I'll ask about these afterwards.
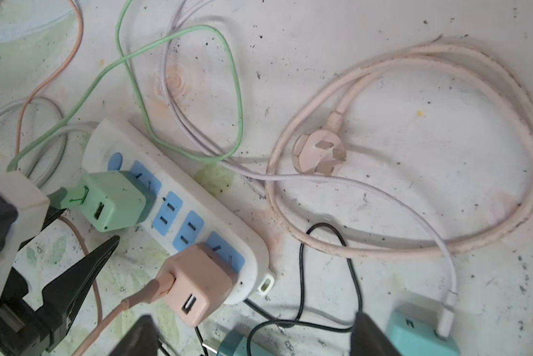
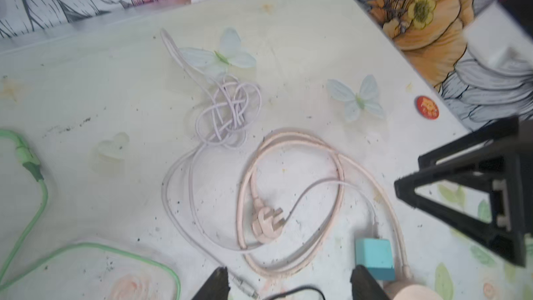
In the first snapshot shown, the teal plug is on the right.
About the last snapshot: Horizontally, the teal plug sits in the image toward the right.
